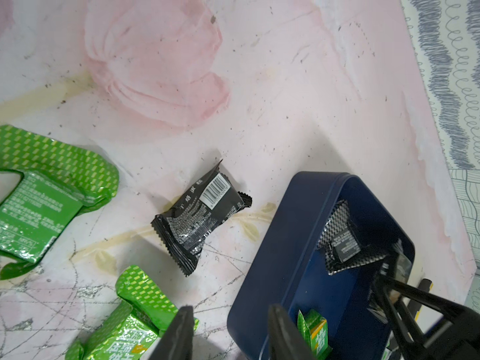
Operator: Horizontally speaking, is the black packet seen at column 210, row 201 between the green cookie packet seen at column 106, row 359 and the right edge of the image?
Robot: yes
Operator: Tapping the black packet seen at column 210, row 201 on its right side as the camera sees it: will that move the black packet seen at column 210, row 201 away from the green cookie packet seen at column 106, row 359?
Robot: no
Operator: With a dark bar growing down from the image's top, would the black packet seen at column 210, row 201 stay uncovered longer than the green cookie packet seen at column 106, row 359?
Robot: no
